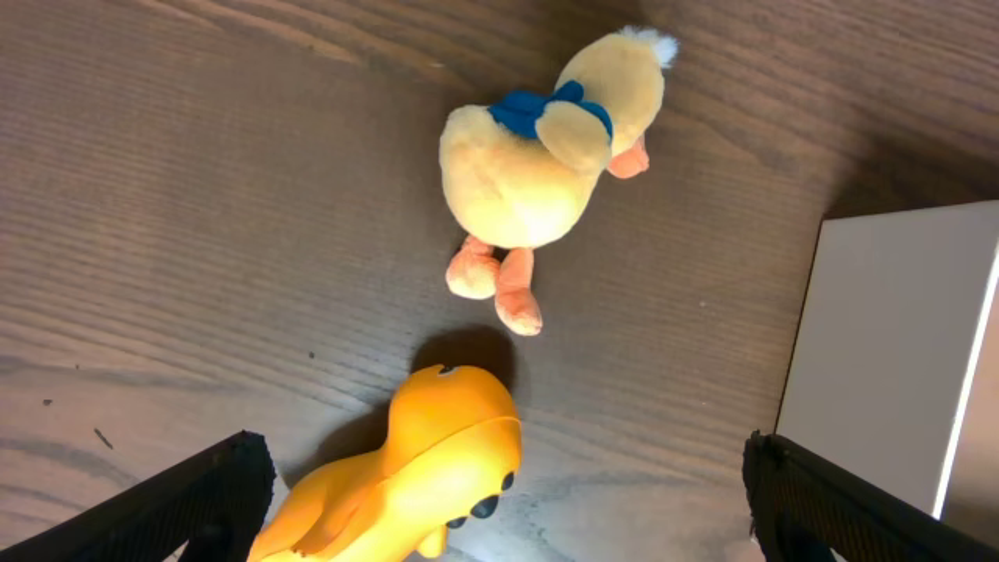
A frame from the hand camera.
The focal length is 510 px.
The lateral correction needed for the yellow soft toy at column 528, row 147 is to the right.
In the camera picture, the vertical way to aim at the yellow soft toy at column 528, row 147 is up.
